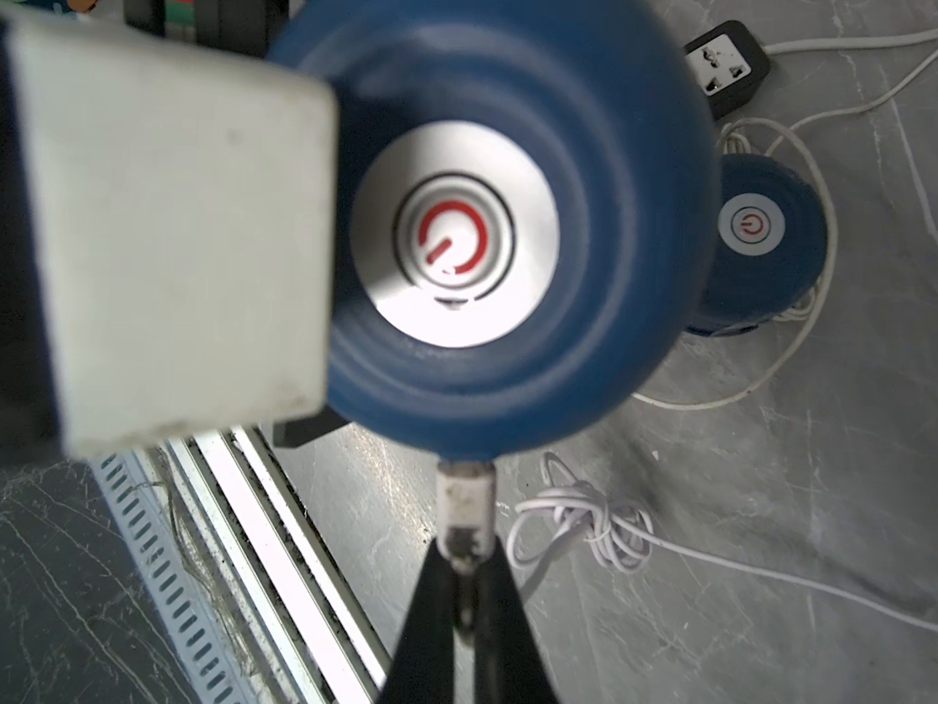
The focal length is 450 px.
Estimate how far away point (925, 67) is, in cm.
32.3
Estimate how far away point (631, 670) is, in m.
0.29
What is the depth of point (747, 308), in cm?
21.4
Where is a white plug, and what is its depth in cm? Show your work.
Location: (465, 497)
Endpoints: (436, 516), (494, 518)
Size in pixels = sqrt((494 - 436)^2 + (518 - 516)^2) = 58 px
True size: about 1.1 cm
Distance from the camera = focal length * true size / size in pixels = 450 * 1.1 / 58 = 8.5 cm
